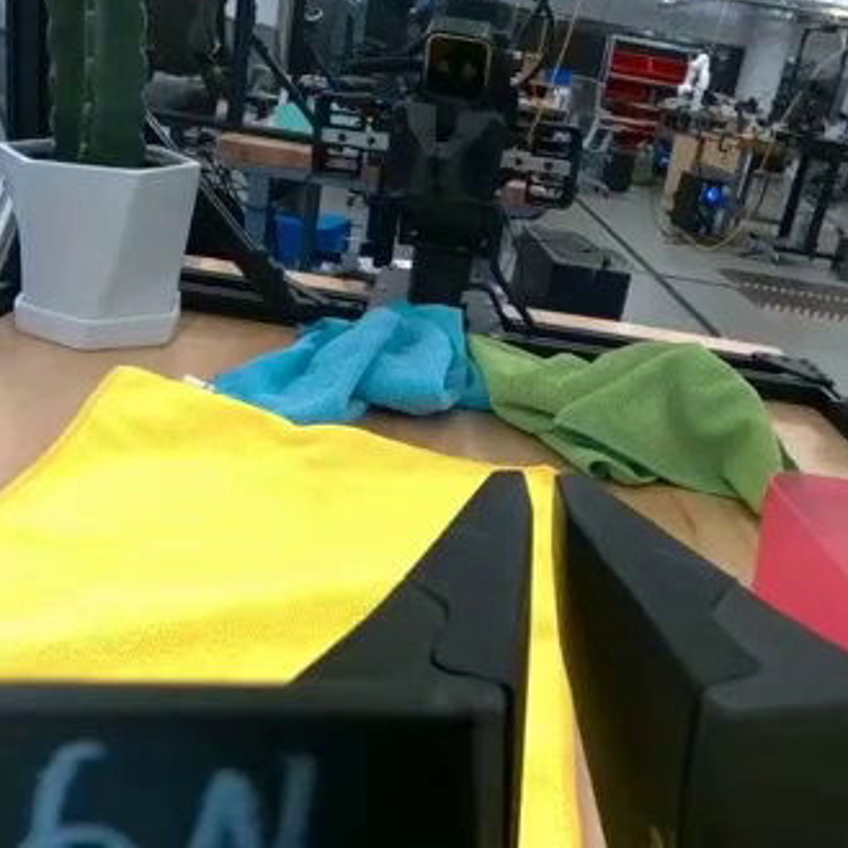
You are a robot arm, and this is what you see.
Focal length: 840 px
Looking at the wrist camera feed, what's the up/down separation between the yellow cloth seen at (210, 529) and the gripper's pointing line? Offset is 16.6 centimeters down.
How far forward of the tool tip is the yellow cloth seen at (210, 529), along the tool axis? Roughly 28.3 centimeters ahead of the tips.
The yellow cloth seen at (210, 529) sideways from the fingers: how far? Approximately 13.4 centimeters left.
